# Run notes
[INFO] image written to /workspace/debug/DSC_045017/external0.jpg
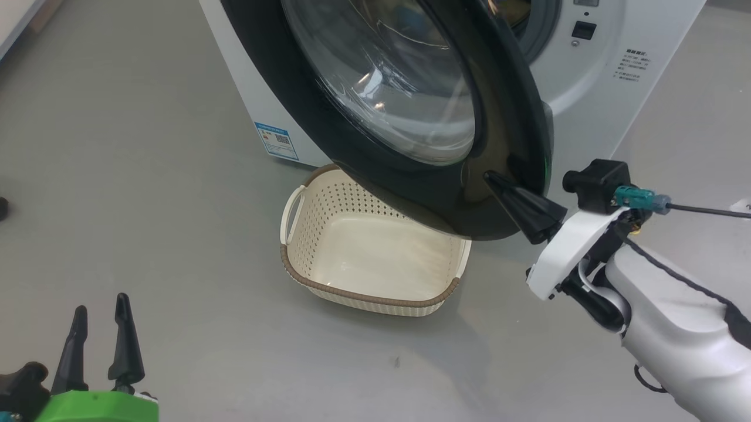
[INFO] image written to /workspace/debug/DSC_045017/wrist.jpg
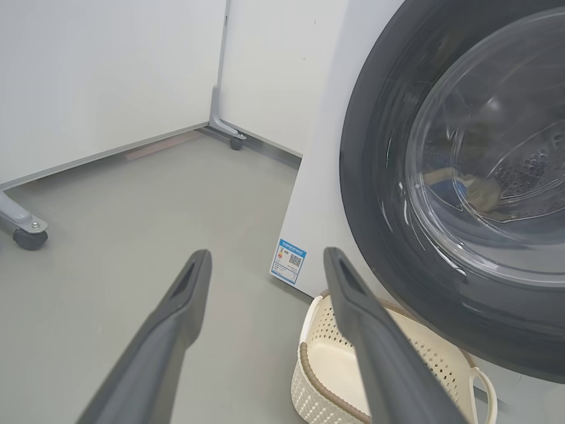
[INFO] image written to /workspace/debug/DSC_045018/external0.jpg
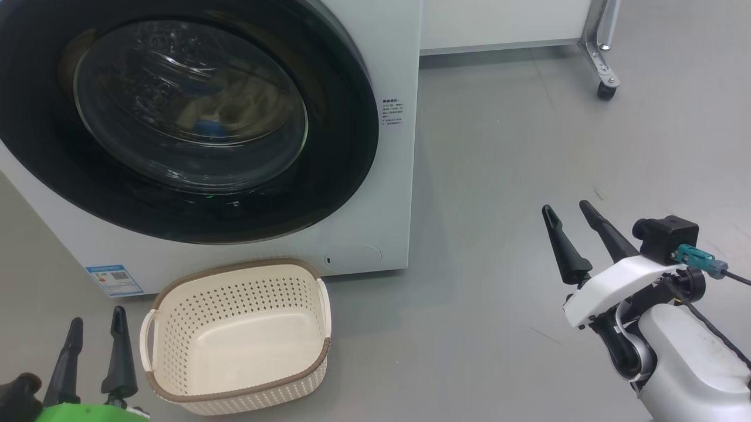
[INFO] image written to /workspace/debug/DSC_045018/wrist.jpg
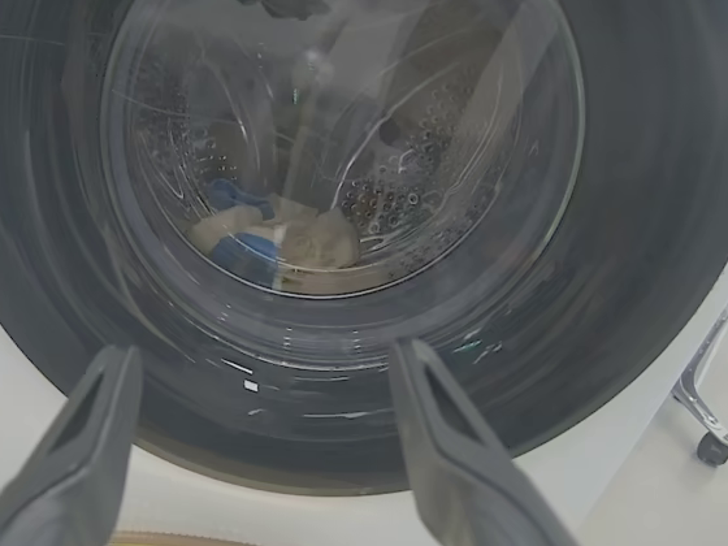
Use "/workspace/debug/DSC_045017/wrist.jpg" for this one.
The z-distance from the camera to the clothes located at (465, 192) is 40 cm.
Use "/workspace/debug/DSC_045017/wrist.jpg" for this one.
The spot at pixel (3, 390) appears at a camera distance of 35 cm.
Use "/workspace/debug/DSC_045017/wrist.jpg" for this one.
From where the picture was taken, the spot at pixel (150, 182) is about 81 cm away.
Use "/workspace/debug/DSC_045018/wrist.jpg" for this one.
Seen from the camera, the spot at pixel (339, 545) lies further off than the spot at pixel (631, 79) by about 12 cm.
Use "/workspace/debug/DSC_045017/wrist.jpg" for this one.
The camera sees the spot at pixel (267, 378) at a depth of 48 cm.
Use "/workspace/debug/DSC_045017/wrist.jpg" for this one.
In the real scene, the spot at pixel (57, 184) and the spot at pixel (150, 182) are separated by 23 cm, point to point.
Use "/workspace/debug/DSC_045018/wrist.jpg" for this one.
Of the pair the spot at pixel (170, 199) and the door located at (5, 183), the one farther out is the spot at pixel (170, 199).
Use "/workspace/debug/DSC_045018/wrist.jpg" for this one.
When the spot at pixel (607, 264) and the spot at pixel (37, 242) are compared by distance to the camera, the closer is the spot at pixel (37, 242).
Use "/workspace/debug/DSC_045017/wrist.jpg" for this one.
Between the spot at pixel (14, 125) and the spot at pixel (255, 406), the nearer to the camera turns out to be the spot at pixel (255, 406).
